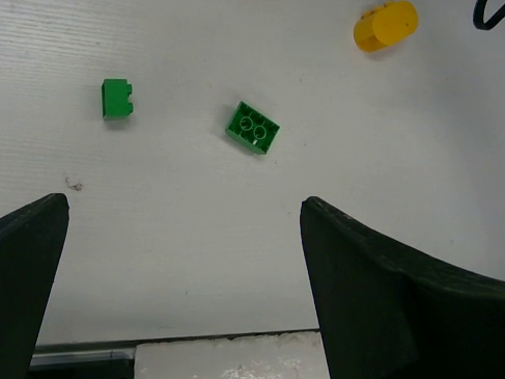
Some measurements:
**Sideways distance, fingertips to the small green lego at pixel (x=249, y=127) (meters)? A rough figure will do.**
0.05 metres right

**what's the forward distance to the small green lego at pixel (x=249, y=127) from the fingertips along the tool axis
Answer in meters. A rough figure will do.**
0.18 metres

